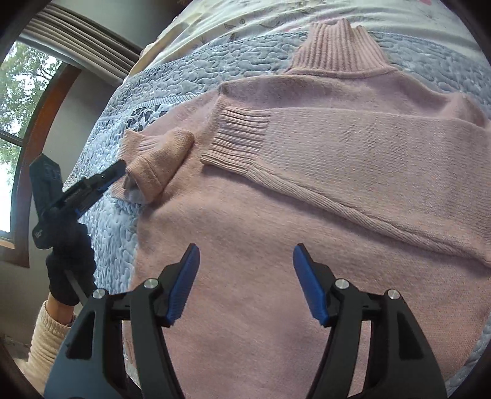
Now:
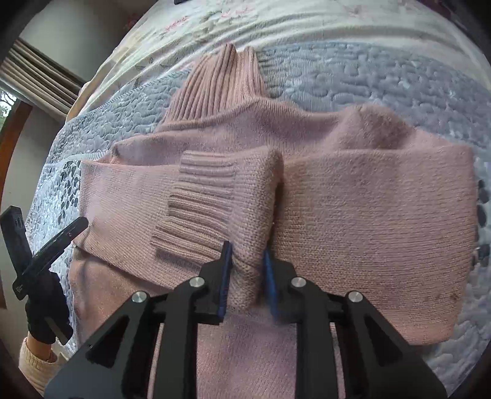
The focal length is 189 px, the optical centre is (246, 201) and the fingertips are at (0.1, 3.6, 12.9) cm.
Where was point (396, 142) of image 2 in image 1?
[481, 125]
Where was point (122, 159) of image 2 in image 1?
[233, 97]
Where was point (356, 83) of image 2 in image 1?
[449, 78]
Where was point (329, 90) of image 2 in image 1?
[435, 78]
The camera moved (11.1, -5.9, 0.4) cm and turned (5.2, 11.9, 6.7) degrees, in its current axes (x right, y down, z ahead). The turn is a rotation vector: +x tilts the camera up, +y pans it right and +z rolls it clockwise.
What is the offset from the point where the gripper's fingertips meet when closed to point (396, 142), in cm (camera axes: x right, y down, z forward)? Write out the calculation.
Match in image 1: (481, 125)
Lens distortion: too large to triangulate
Depth: about 11.3 cm
Right of the camera: about 12.3 cm
Down from the camera: about -4.9 cm
From the fingertips = (right, down, depth) - fingertips = (12.3, -4.9, 11.3) - (0.1, 3.6, 12.9) = (12.2, -8.5, -1.6) cm
Between the fingers? no
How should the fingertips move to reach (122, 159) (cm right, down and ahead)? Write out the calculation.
Match in image 1: (233, 97)
Lens distortion: too large to triangulate
Depth: about 24.5 cm
Right of the camera: about -19.5 cm
Down from the camera: about -6.7 cm
From the fingertips = (right, down, depth) - fingertips = (-19.5, -6.7, 24.5) - (0.1, 3.6, 12.9) = (-19.6, -10.3, 11.6) cm
Between the fingers? no
